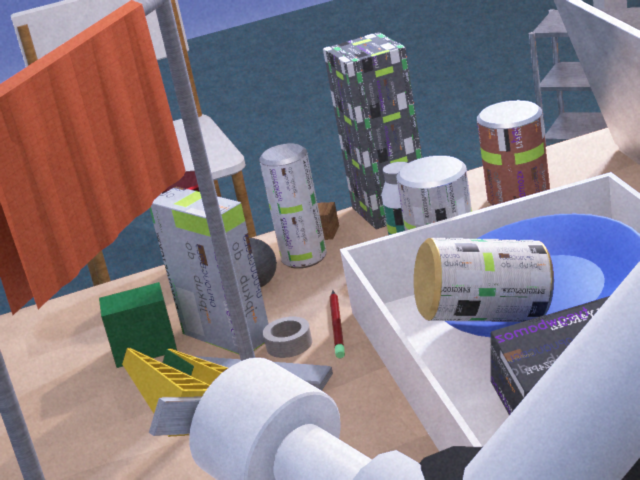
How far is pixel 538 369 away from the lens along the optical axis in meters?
1.00

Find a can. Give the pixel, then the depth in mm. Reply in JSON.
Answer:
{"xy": [513, 151], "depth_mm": 1378}

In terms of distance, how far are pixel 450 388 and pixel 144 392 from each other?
0.40 metres

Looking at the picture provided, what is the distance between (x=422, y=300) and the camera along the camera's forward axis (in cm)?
110.0

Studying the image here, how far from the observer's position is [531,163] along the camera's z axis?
4.552 ft

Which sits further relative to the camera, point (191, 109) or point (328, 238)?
point (328, 238)

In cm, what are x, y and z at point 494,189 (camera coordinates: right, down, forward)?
(20.1, -5.8, 141.3)

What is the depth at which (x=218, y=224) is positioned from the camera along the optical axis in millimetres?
1117

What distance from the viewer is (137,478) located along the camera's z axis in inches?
42.71

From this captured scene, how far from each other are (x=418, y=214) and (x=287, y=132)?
3133mm

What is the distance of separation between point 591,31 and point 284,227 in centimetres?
40.1

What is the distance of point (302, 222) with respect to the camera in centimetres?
135.6

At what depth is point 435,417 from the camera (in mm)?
1020

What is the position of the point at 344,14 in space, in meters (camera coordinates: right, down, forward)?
(0.111, -1.021, 5.569)

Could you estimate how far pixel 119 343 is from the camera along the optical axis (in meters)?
1.25

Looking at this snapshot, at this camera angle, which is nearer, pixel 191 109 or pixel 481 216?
pixel 191 109

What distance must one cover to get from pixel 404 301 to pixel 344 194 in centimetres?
256.5

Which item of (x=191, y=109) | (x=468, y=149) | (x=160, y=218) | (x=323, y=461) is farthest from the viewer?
(x=468, y=149)
